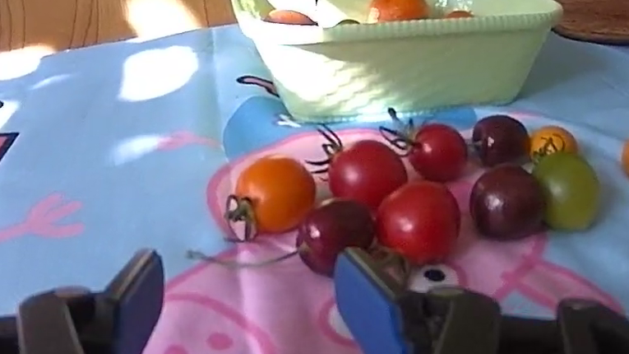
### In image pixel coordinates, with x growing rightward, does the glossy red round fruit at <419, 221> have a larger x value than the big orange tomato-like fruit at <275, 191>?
yes

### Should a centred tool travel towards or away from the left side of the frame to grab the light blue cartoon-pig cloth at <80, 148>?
towards

